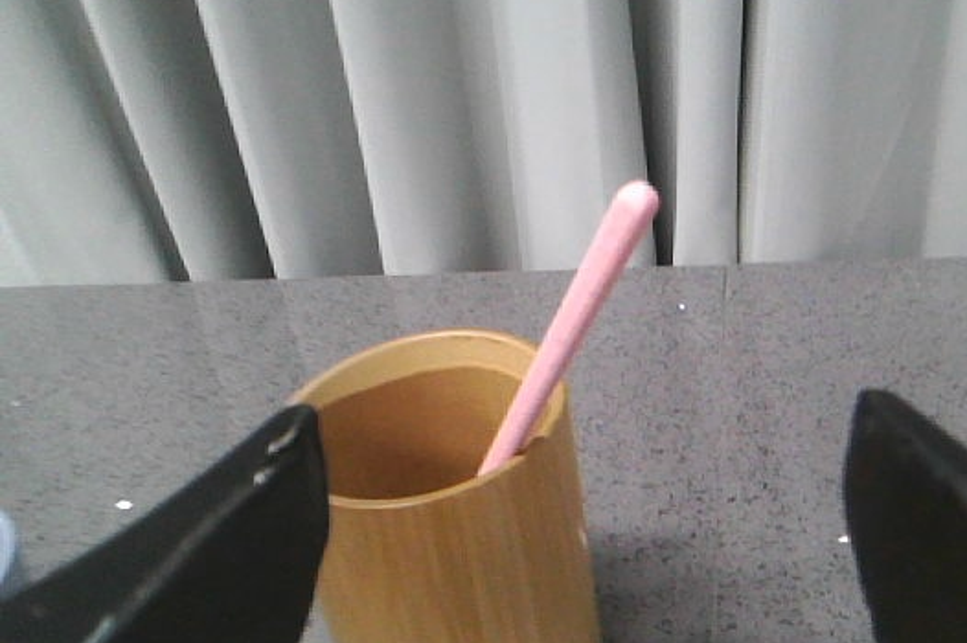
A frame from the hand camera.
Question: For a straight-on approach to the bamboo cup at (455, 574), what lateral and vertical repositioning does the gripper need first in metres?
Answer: 0.036 to the left, 0.094 down

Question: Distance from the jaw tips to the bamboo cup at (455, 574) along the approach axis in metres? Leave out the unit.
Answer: 0.085

